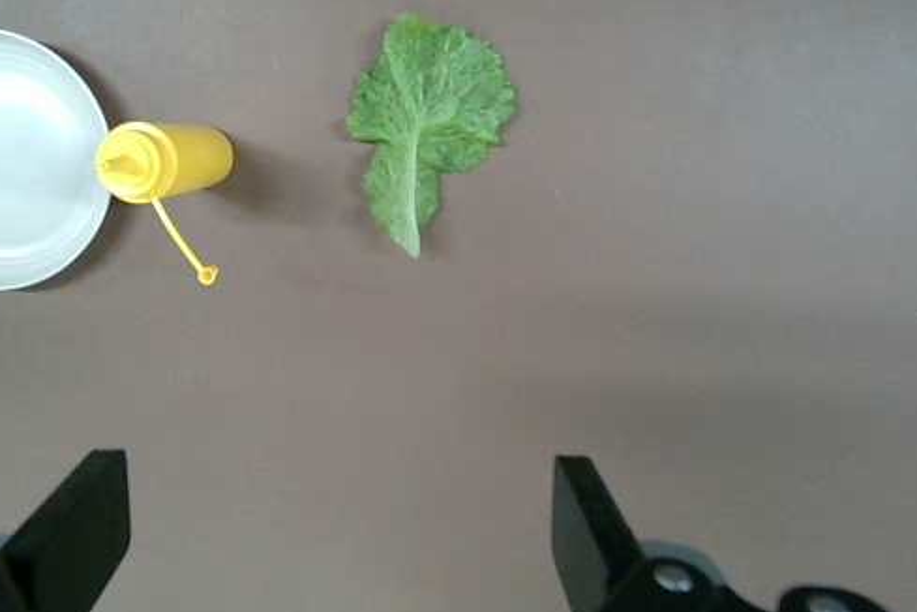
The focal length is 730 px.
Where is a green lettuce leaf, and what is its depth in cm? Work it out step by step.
Position in the image: (434, 100)
Edge pixels: (367, 190), (477, 40)
Size in the image = sqrt((477 - 367)**2 + (190 - 40)**2) = 186 px
Real size ~ 13.8 cm
Distance = focal length * real size / size in the image = 730 * 13.8 / 186 = 54.2 cm
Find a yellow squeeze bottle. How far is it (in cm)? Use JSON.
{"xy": [150, 162], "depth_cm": 41.4}
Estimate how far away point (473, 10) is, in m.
0.544
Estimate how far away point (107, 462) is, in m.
0.140
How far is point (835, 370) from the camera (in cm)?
56.3
